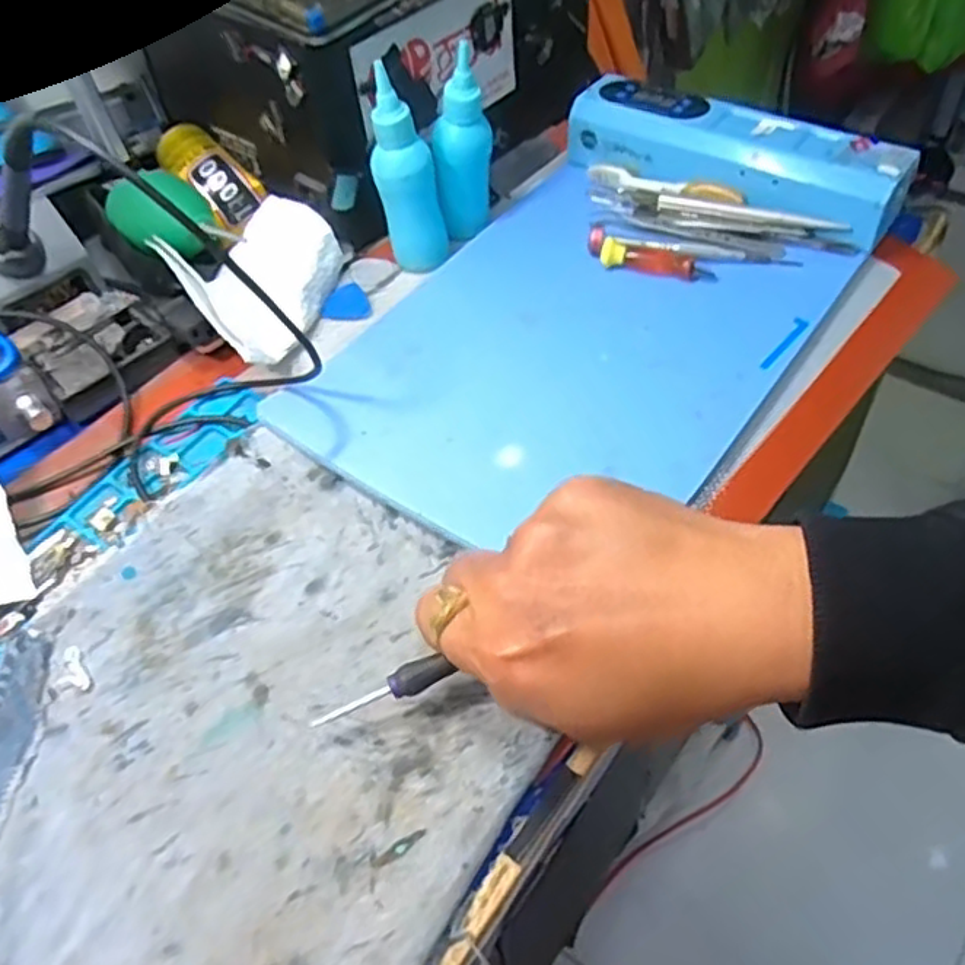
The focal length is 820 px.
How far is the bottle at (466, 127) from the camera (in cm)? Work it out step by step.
Endpoints: (462, 39), (462, 241)
Actual size ≈ 12.0 cm
Size in pixels = 241 − 39 = 202 px
Distance from the camera = focal length × actual size ÷ size in pixels = 820 × 12.0 ÷ 202 = 48.7 cm
